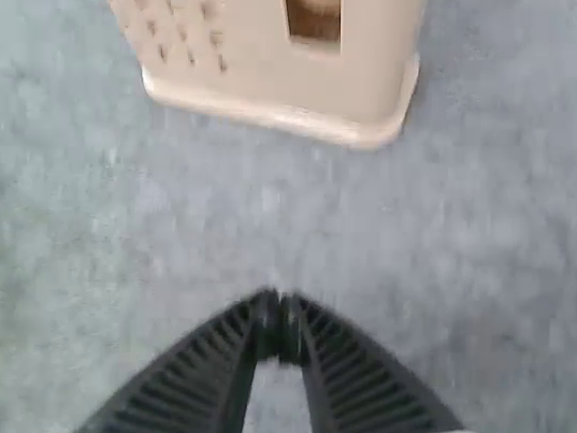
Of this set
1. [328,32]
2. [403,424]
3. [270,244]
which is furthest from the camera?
[270,244]

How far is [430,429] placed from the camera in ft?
0.27

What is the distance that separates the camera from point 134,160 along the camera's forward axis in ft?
0.79

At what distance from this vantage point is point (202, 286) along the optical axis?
8.23 inches

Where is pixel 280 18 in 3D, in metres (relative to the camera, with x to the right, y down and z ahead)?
(-0.003, -0.079, 0.194)

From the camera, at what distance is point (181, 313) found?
0.20 m

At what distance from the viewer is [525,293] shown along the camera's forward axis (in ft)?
0.64

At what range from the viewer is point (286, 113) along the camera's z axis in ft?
0.80

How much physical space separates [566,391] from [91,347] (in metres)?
0.18

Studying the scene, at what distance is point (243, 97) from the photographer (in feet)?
0.81

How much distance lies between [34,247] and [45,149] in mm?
53

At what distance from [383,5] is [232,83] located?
90 mm

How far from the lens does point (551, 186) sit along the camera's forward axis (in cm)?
21.4

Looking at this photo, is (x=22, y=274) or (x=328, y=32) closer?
(x=328, y=32)

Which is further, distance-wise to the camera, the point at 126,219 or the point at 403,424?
the point at 126,219

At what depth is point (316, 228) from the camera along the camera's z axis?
0.22 m

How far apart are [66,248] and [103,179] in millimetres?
37

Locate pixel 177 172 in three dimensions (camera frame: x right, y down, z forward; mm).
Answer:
(-53, -21, 236)

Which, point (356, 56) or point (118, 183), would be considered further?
point (118, 183)

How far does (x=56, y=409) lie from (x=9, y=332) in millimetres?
40

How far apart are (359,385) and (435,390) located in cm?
10.3

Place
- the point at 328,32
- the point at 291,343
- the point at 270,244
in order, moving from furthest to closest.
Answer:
the point at 270,244 → the point at 328,32 → the point at 291,343

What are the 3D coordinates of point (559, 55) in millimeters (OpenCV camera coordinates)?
(142, -85, 247)
